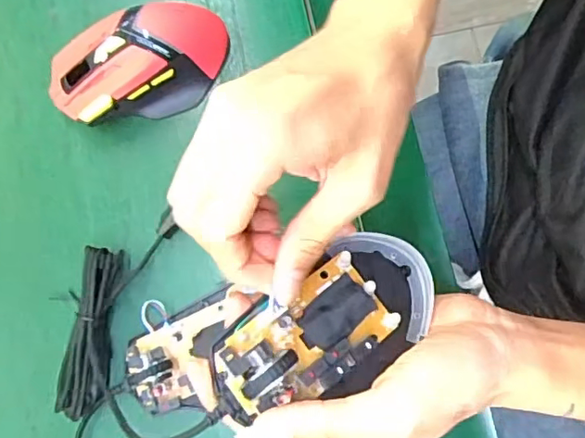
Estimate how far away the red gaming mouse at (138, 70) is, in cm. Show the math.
Endpoints: (51, 68), (229, 53)
True size ≈ 12.0 cm
Size in the image = √((229 − 51)² + (68 − 53)²) = 179 px
Focal length ≈ 560 px
Distance = focal length × true size ÷ size in the image = 560 × 12.0 ÷ 179 = 37.5 cm
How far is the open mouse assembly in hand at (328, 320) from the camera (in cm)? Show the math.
Endpoints: (221, 413), (422, 256)
True size ≈ 11.6 cm
Size in the image = √((422 − 221)² + (413 − 256)²) = 255 px
Distance = focal length × true size ÷ size in the image = 560 × 11.6 ÷ 255 = 25.5 cm
